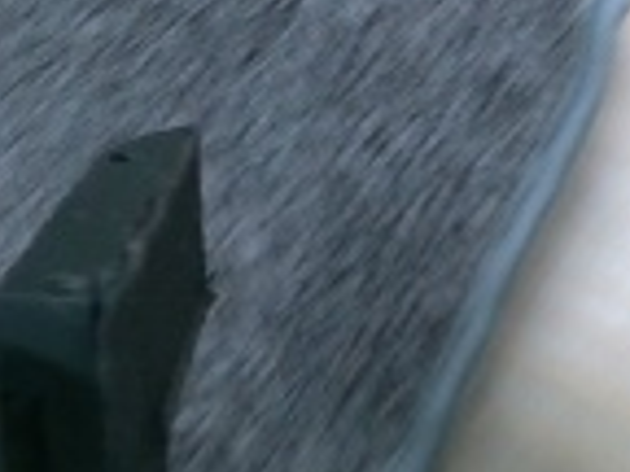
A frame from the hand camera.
the depth at pixel (566, 146)? Give it in inches. Answer in a sentence. -> Looking through the camera, pixel (566, 146) is about 5.4 inches away.
Depth to pixel (457, 413), please. Give it in inches. Answer in a sentence. -> Judging by eye, pixel (457, 413) is 5.3 inches from the camera.
What's the 3D distance pixel (566, 146) to pixel (24, 41)? Give it in inches. Answer in a sentence. -> The 3D distance between pixel (566, 146) and pixel (24, 41) comes to 3.6 inches.
Give the depth of pixel (566, 142) relative to the camera. Give it in inches. Answer in a sentence. -> The z-distance from the camera to pixel (566, 142) is 5.4 inches.
